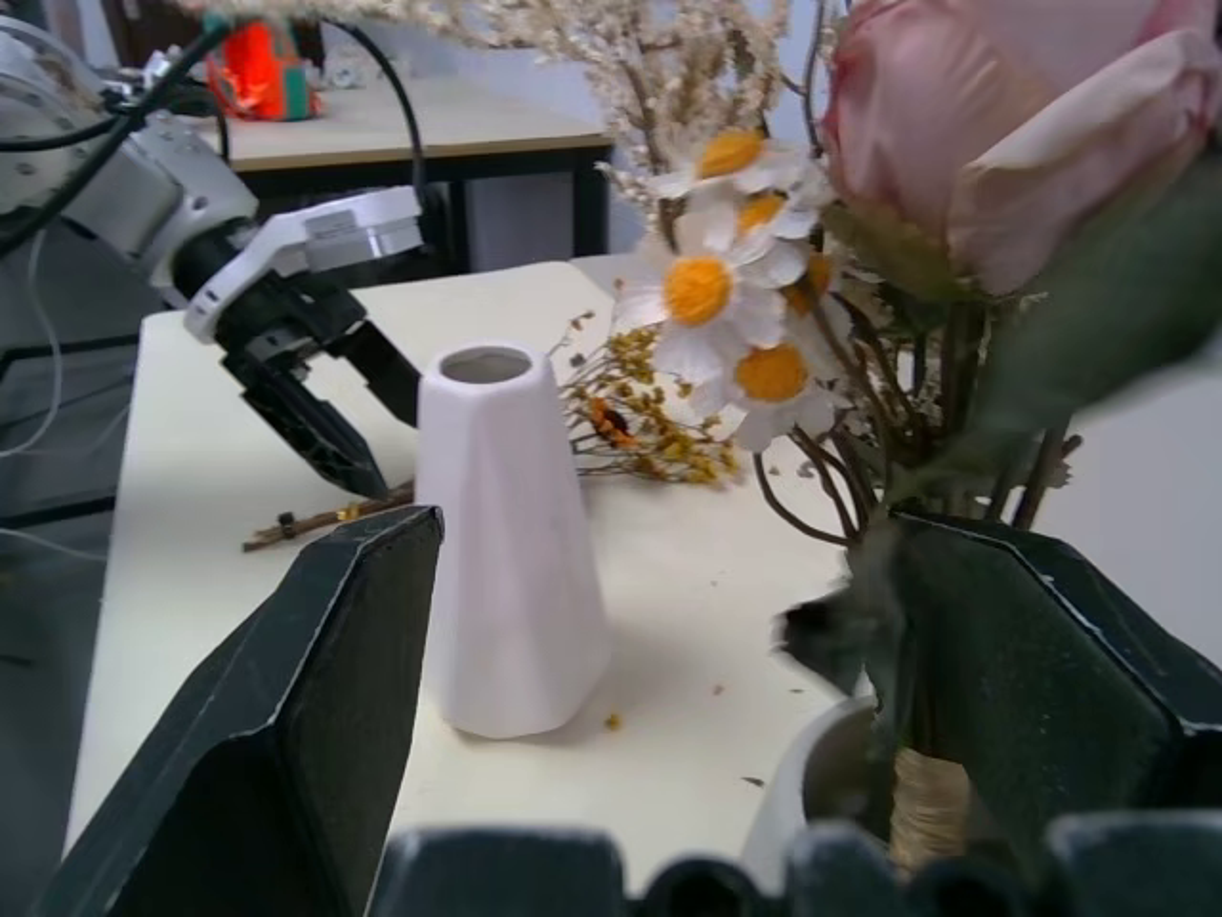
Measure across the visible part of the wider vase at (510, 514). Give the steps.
Actual size ≈ 15.1 cm
Edges: (502, 345), (522, 734)
Apparent size = √((522 − 502)² + (734 − 345)²) = 390 px
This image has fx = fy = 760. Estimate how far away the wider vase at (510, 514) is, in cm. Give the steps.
Distance = focal length × actual size ÷ apparent size = 760 × 15.1 ÷ 390 = 29.4 cm
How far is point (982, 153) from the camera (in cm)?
8.4
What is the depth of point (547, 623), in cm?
27.7
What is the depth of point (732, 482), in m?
0.480
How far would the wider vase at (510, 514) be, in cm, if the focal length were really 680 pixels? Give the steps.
Distance = focal length × actual size ÷ apparent size = 680 × 15.1 ÷ 390 = 26.3 cm
